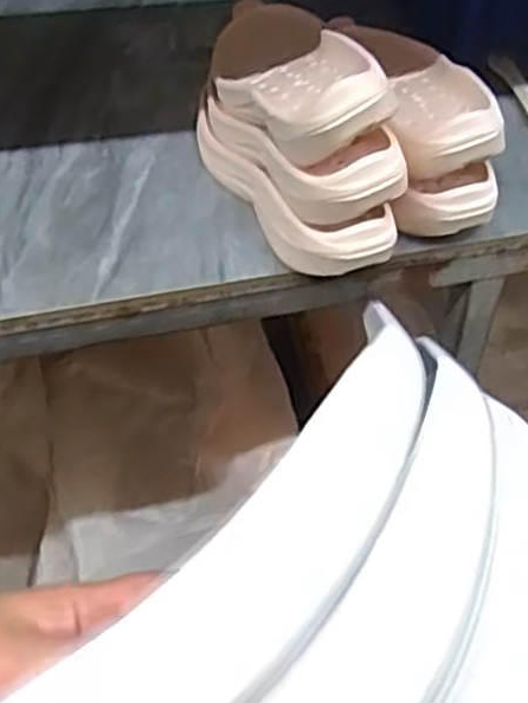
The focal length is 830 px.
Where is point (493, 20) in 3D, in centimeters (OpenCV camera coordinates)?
(22.6, -32.6, 77.9)

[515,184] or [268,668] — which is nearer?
[268,668]

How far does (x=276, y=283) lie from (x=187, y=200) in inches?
4.34

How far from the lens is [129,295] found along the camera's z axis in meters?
0.562

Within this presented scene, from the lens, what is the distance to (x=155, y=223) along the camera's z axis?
618 millimetres

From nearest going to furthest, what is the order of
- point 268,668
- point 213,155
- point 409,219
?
1. point 268,668
2. point 409,219
3. point 213,155

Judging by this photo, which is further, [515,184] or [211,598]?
[515,184]

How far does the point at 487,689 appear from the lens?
234 millimetres

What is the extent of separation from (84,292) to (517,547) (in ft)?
1.232

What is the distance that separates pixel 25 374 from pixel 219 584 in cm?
105.8

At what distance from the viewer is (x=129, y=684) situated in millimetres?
231

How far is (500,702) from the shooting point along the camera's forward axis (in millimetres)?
231

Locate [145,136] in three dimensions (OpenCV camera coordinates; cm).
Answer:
(-10.1, -18.3, 69.3)

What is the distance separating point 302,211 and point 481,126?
13.0cm

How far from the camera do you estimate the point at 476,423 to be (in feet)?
0.844

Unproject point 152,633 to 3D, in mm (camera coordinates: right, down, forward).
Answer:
(-29, 73, 232)

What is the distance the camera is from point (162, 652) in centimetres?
23.1

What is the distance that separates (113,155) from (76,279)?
14.8 centimetres

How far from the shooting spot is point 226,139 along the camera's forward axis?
62.3 centimetres

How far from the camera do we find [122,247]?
59.2 centimetres

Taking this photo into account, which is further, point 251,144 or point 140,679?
point 251,144

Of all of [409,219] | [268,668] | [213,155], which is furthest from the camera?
[213,155]

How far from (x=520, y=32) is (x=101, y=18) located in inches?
17.10
